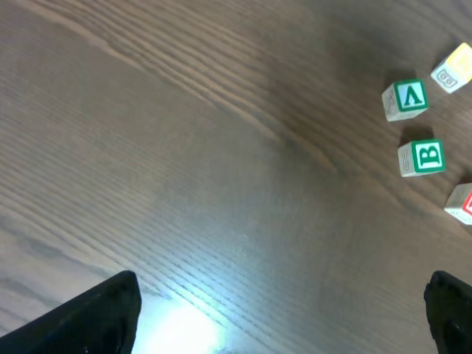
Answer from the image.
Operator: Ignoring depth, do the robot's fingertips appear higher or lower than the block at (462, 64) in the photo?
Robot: Lower.
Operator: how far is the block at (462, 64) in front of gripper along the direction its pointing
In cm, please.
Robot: 25.2 cm.
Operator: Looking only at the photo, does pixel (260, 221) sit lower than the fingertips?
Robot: No.
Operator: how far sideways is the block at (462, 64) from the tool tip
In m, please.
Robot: Right by 0.175 m.
